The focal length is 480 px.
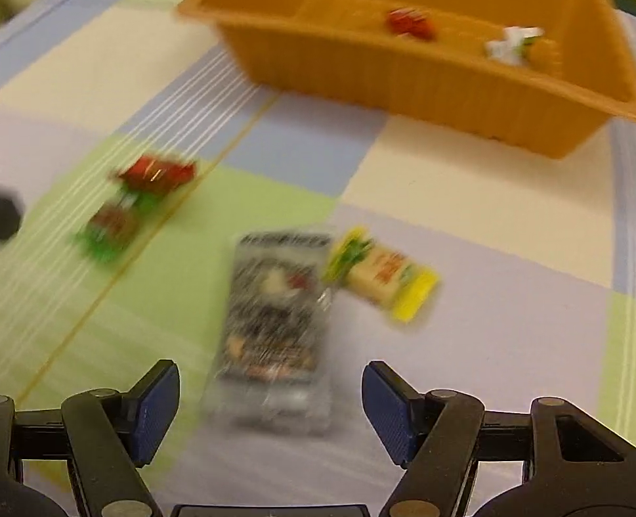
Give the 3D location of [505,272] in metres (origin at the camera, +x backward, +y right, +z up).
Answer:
(-0.217, 0.087, -0.007)

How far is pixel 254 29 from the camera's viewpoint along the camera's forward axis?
0.822ft

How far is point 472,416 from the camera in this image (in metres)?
0.087

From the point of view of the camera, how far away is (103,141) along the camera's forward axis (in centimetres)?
27.0

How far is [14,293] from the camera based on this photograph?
0.201 meters

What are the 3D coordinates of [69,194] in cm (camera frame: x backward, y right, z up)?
(-24.2, -13.5, 3.5)

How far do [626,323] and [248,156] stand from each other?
213 millimetres

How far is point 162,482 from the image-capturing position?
0.155 m

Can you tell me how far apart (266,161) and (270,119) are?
3.8cm

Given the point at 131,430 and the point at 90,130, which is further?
the point at 90,130

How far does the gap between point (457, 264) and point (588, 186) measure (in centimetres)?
11.2

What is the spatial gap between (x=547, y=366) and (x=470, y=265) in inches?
2.32

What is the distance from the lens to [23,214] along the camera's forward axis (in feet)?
0.763

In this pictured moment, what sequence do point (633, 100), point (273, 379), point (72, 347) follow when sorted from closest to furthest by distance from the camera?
point (273, 379)
point (72, 347)
point (633, 100)

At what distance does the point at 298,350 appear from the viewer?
16.7 cm

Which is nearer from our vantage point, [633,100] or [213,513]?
[213,513]

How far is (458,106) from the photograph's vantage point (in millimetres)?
260

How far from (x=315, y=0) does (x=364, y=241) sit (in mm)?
271

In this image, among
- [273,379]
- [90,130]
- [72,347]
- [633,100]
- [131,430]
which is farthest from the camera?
[90,130]

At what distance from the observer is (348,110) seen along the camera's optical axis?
0.946ft

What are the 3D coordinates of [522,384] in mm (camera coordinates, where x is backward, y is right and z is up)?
(-182, 84, -51)

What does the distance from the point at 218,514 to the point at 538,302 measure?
0.616 feet

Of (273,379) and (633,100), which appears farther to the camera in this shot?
(633,100)
